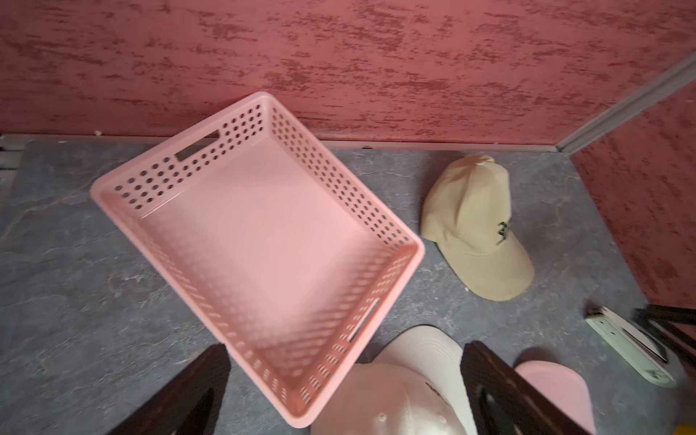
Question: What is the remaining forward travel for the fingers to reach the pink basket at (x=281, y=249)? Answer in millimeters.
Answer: 249

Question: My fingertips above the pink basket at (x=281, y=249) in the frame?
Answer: no

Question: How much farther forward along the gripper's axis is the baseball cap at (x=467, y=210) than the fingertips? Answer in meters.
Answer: 0.296

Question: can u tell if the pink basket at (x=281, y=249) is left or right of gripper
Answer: left

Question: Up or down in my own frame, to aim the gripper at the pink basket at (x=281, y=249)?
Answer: down

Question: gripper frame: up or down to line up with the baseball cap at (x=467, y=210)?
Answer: down

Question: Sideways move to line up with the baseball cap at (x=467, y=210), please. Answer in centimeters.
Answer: right 20.0

